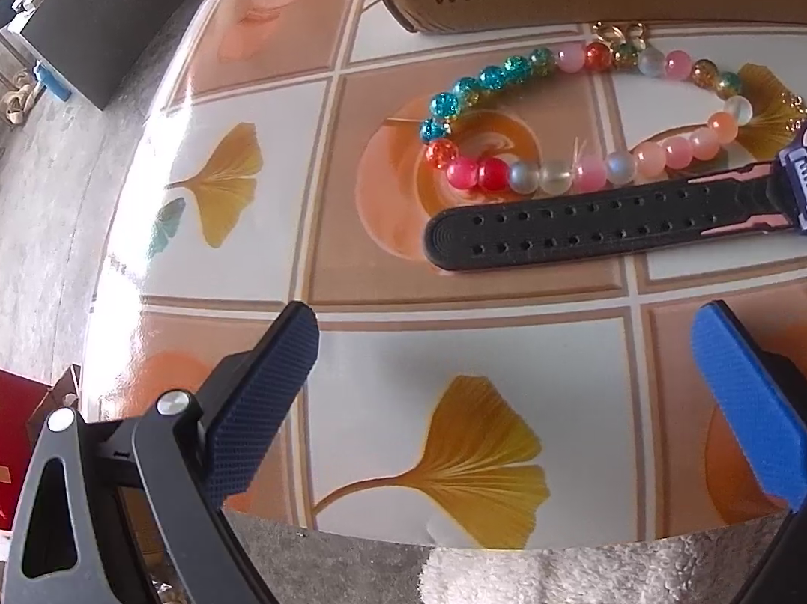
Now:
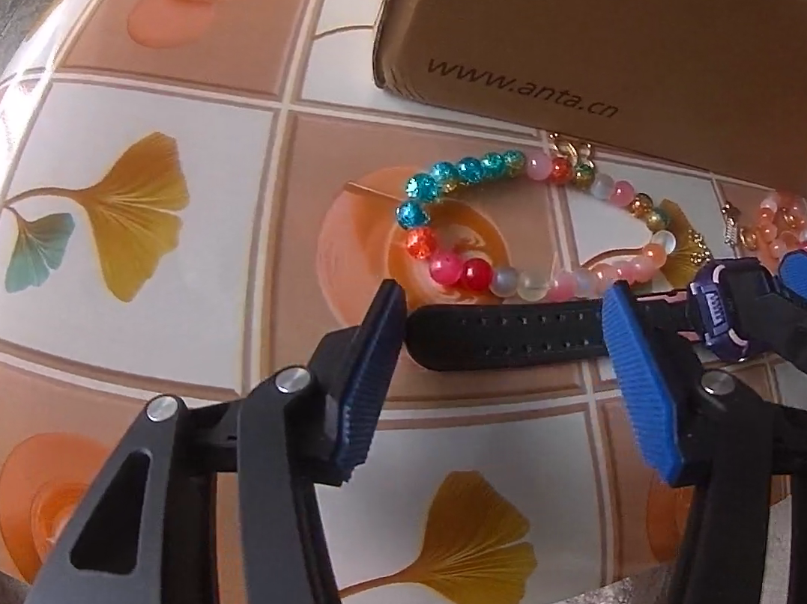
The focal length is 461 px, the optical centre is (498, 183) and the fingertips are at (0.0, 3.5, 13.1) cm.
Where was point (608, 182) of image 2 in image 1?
[656, 56]
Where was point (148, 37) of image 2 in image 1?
[233, 58]
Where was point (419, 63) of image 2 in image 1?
out of view
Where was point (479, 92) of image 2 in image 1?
[495, 5]
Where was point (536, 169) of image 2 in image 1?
[566, 61]
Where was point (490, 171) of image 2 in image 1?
[511, 74]
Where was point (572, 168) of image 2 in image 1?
[608, 50]
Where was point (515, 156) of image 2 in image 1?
[538, 54]
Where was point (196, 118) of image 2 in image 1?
[269, 103]
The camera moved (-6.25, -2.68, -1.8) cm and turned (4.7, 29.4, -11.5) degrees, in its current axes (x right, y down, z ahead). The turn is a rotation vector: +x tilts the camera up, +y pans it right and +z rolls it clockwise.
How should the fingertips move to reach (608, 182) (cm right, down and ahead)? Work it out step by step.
In image 1: (656, 56)
Lens distortion: small
Corrected for the turn = (656, 56) rotated by (-4.7, -29.4, 11.5) degrees = (431, 110)
Shift in x = 431 - 608 = -177 px
Pixels from centre = 431 - 498 = -67 px
Depth = (focal length * move right - pixels from centre * move ahead) / shift = (461 * (-6.25) - (-67) * (-1.8)) / (-177) = (-2881.25 - 120.6) / (-177) = -3001.85 / (-177) = 17.0 cm
Right of the camera = (x - centre x) * depth / focal length = (608 - 498) * 17.0 / 461 = 4.1 cm
Down from the camera = (y - centre y) * depth / focal length = (182 - 183) * 17.0 / 461 = 0.0 cm
Offset = (right, down, depth) - fingertips = (4.1, 0.0, 17.0) - (0.0, 3.5, 13.1) = (4.1, -3.5, 3.9) cm
Is that point where the fingertips would close? no
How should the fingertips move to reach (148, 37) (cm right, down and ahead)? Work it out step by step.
In image 1: (233, 58)
Lens distortion: too large to triangulate
Estimated depth ~ 13.3 cm
Right of the camera ~ -13.5 cm
Down from the camera ~ -5.6 cm
Offset = (right, down, depth) - fingertips = (-13.5, -5.6, 13.3) - (0.0, 3.5, 13.1) = (-13.5, -9.1, 0.2) cm
Is that point where the fingertips would close? no
